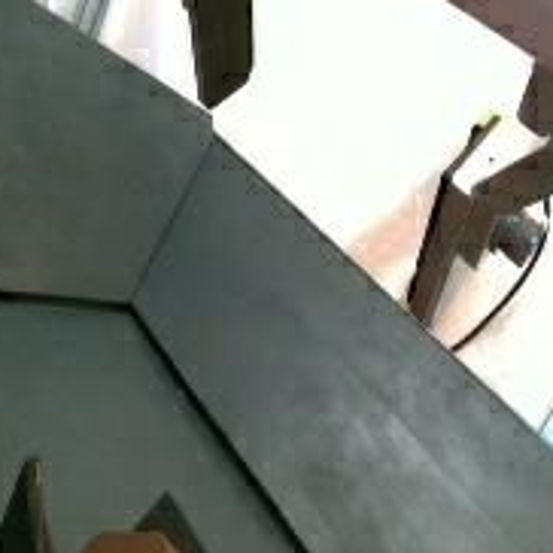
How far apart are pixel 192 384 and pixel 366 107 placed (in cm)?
37.8

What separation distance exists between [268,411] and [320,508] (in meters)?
0.079

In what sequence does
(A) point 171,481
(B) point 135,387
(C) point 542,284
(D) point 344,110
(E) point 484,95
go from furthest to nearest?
1. (D) point 344,110
2. (E) point 484,95
3. (C) point 542,284
4. (B) point 135,387
5. (A) point 171,481

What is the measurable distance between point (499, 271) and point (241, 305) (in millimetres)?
304

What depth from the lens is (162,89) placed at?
558 mm

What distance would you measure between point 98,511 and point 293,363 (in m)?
0.206

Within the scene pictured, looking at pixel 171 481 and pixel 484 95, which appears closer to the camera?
pixel 171 481

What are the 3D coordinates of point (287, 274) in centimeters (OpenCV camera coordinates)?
(1.1, -0.1, 50.6)

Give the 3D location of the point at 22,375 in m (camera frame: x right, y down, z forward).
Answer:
(-0.182, 0.053, 0.343)

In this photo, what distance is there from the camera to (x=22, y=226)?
40.5cm

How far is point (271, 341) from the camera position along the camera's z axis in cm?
46.4

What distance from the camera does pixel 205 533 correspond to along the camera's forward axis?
1.098 ft

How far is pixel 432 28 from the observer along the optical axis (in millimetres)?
628

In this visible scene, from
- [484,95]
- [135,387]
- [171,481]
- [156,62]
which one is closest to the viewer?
[171,481]

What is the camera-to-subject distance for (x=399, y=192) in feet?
1.990

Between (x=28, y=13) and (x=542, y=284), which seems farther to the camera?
(x=542, y=284)

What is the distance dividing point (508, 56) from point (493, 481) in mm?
401

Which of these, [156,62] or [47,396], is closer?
[47,396]

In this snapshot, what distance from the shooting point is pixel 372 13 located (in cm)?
67.1

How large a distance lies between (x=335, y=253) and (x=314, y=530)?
8.91 inches

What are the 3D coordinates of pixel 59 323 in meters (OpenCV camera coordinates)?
(-0.189, 0.031, 0.415)

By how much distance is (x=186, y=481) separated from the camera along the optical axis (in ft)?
1.193

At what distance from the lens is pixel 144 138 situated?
529 mm
